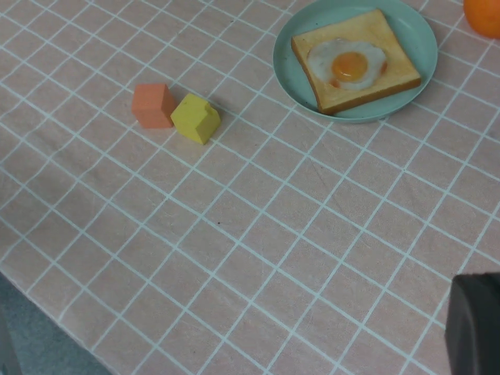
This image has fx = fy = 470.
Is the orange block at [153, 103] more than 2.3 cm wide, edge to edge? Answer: Yes
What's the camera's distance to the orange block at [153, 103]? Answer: Around 51.8 cm
